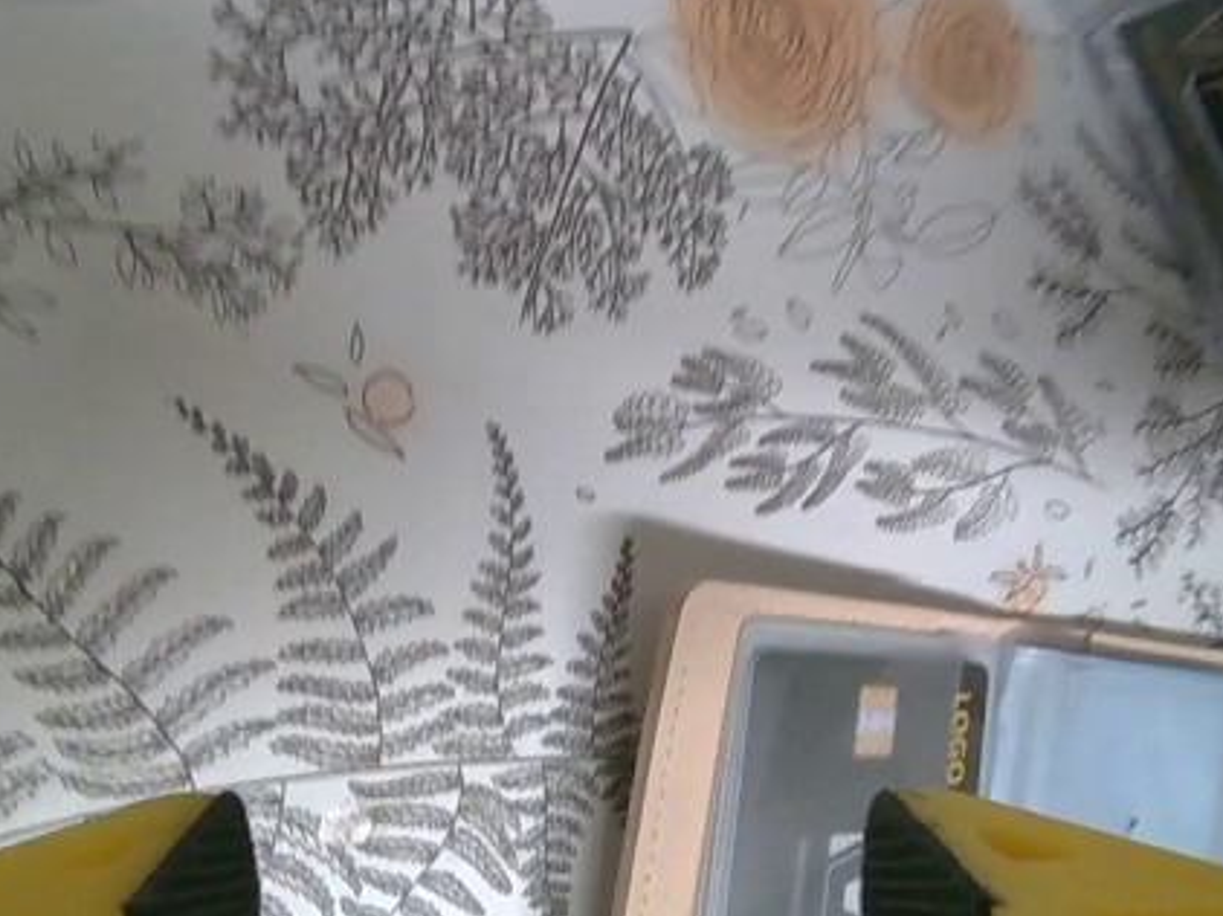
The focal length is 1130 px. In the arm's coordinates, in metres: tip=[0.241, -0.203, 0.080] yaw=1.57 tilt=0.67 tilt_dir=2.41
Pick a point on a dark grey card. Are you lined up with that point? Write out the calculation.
Dark grey card: pixel (833, 897)
Spot straight below the gripper: (328, 703)
Error right in the image ≈ 0.076 m
Error up in the image ≈ -0.036 m
Image right, in the arm's axes = (cos(yaw), sin(yaw)) = (cos(1.57), sin(1.57)) = (0.001, 1.000)
Image up, in the arm's axes = (-sin(yaw), cos(yaw)) = (-1.000, 0.001)
Move = error right × image right + error up × image up = 0.076 × (0.001, 1.000) + (-0.036) × (-1.000, 0.001) = (0.036, 0.076) m
Goal = tip + move = (0.241, -0.203) + (0.036, 0.076) = (0.277, -0.127) m
Length of the move = √(0.036² + 0.076²) = 0.084 m
Lined up (within 0.02 m)? 0.084 ≥ 0.02, so no
